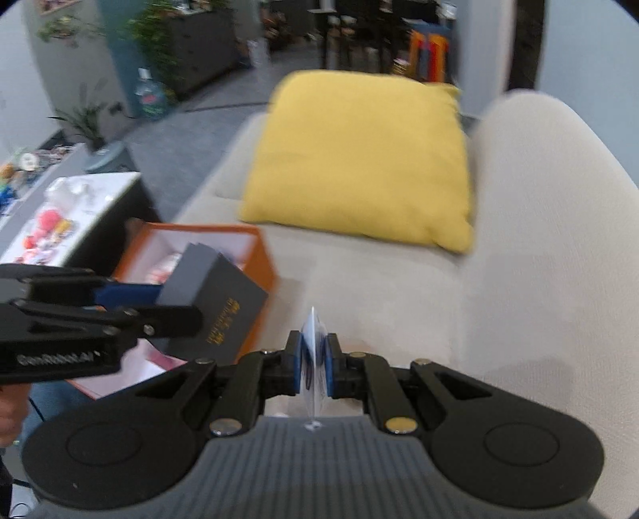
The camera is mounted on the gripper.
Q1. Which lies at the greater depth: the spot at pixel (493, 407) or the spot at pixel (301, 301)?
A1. spot at pixel (301, 301)

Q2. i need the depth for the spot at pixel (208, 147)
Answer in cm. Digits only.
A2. 184.6

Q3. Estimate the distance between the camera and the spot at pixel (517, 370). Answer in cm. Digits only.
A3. 26.4

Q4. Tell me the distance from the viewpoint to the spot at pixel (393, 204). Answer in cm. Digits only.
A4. 48.3

